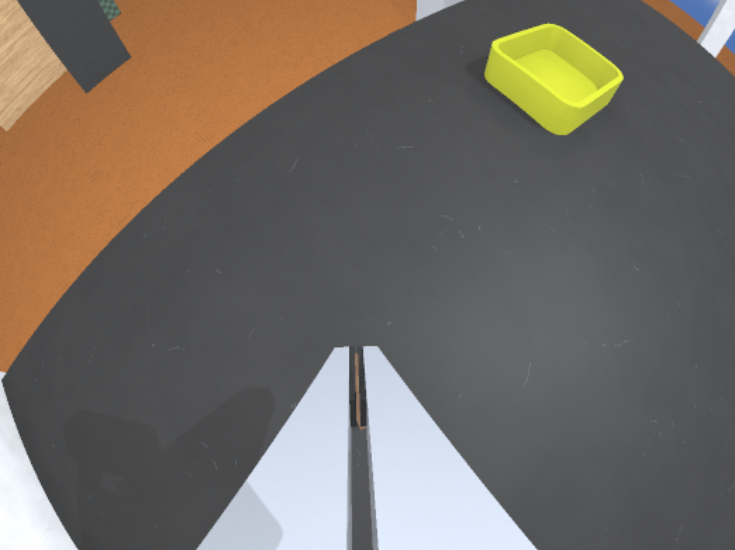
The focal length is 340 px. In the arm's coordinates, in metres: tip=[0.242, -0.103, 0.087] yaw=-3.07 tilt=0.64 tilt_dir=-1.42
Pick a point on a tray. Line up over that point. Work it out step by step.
Tray: pixel (556, 69)
Going straight down, the gripper lands at: (364, 370)
Offset right in the image ≈ 0.228 m
Offset up in the image ≈ 0.289 m
Image right, in the arm's axes = (cos(yaw), sin(yaw)) = (cos(-3.07), sin(-3.07)) = (-0.997, -0.072)
Image up, in the arm's axes = (-sin(yaw), cos(yaw)) = (0.072, -0.997)
Move = offset right × image right + offset up × image up = 0.228 × (-0.997, -0.072) + 0.289 × (0.072, -0.997) = (-0.207, -0.305) m
Target = tip + move = (0.242, -0.103) + (-0.207, -0.305) = (0.035, -0.408) m
Length of the move = √((-0.207)² + (-0.305)²) = 0.369 m
Already lined up (within 0.02 m)? 0.369 ≥ 0.02, so no
